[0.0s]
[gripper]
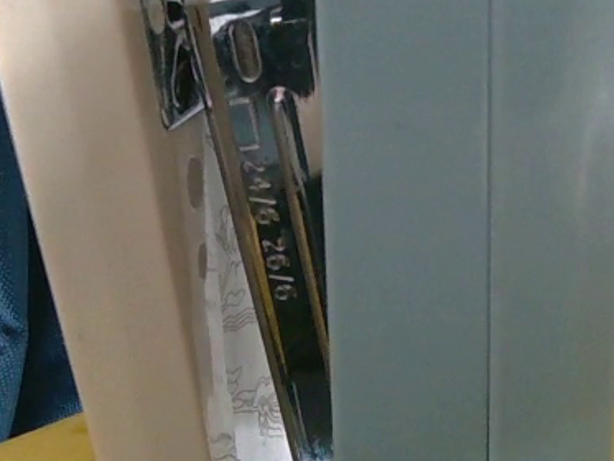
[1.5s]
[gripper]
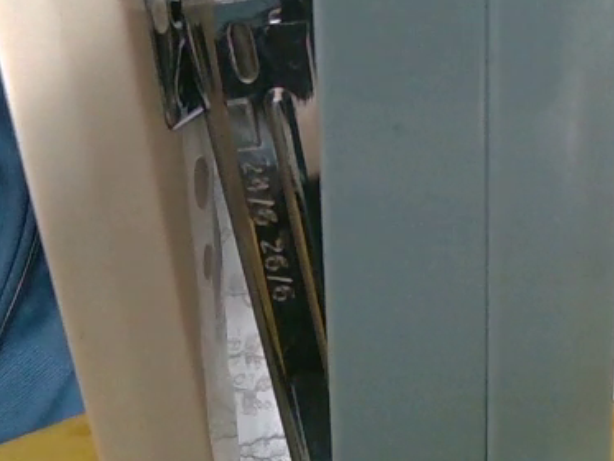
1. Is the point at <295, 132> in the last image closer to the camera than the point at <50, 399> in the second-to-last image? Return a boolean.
true
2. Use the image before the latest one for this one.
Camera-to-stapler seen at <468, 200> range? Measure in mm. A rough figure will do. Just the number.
58
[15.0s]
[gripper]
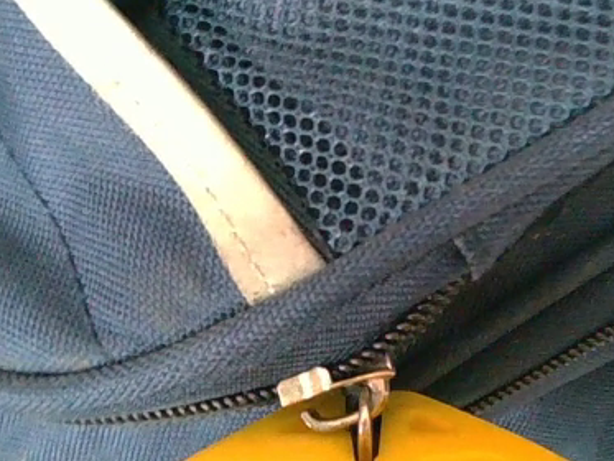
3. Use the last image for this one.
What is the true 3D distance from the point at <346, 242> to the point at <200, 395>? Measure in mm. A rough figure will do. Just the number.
26
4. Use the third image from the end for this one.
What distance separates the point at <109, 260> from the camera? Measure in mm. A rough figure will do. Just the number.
63
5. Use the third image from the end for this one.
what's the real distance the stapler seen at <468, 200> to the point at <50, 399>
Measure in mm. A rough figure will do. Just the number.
144
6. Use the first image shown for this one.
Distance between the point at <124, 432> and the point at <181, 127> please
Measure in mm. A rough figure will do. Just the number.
32
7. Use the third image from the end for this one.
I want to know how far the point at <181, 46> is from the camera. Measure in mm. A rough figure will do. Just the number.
65
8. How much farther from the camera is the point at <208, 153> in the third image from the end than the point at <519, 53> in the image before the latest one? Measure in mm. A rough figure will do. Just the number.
21
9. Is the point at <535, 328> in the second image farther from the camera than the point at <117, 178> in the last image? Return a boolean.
false
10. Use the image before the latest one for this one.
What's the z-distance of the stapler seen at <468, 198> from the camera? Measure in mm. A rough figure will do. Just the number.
54
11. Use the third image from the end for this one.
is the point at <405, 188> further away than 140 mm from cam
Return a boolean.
false
